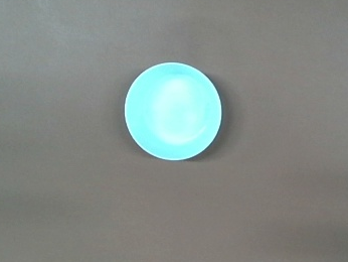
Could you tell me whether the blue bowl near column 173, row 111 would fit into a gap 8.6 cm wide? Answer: No.
